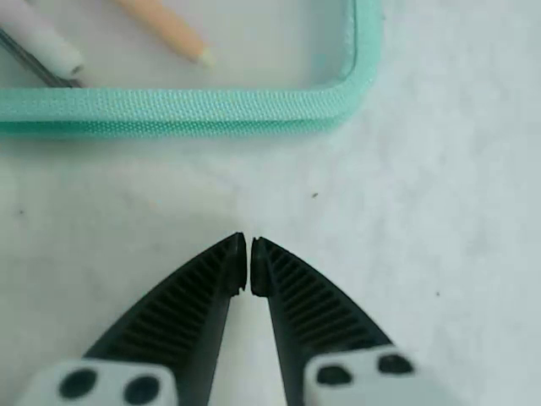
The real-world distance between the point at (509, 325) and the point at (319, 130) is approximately 12 centimetres.
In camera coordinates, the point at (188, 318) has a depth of 10 centimetres.
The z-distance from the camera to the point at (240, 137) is 17 centimetres.
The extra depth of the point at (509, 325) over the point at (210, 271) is 5 centimetres.
